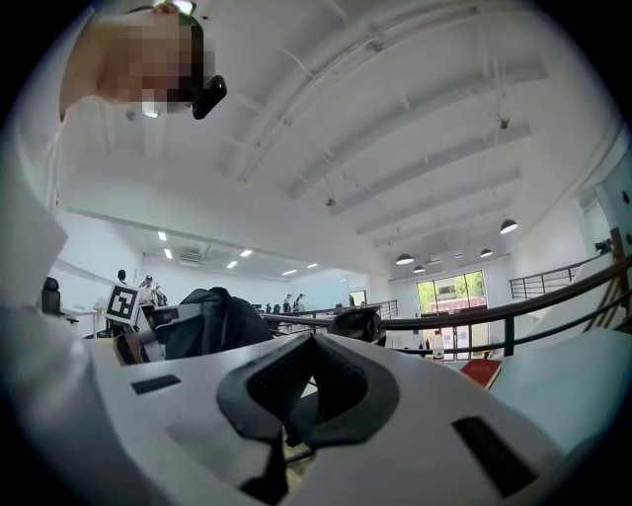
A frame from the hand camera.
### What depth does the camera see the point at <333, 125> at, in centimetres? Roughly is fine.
~181 cm.

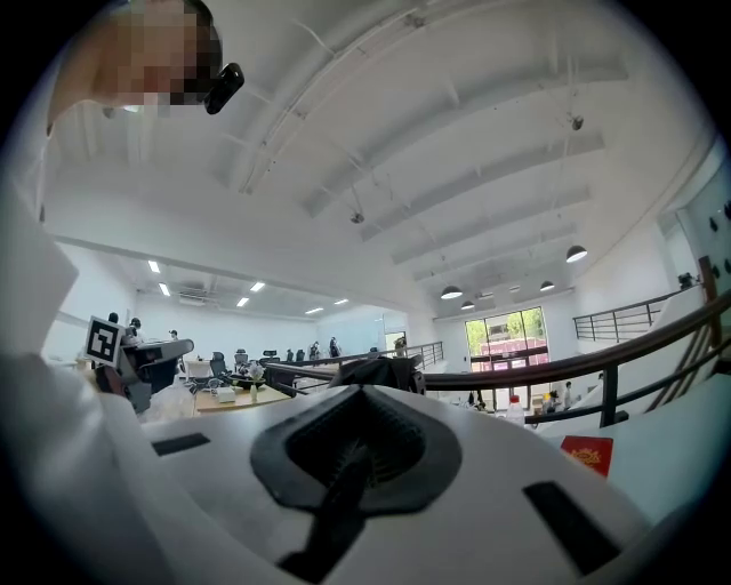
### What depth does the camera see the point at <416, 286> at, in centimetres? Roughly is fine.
~602 cm.

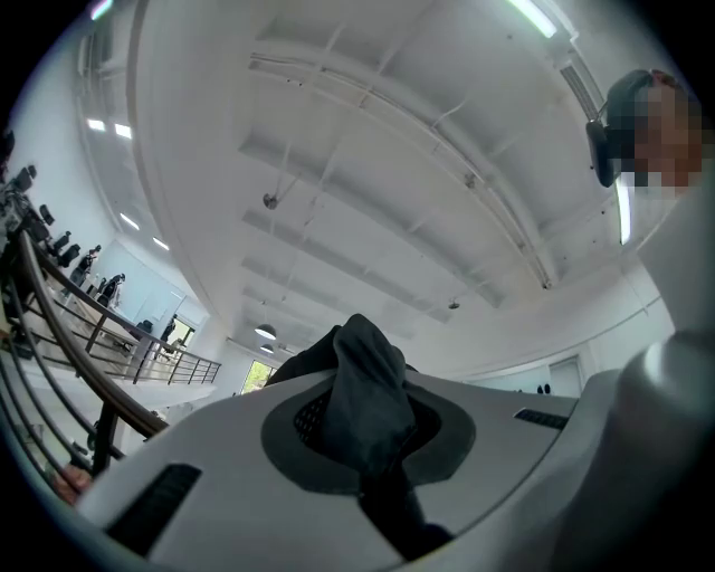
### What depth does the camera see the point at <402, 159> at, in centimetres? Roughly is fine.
~168 cm.

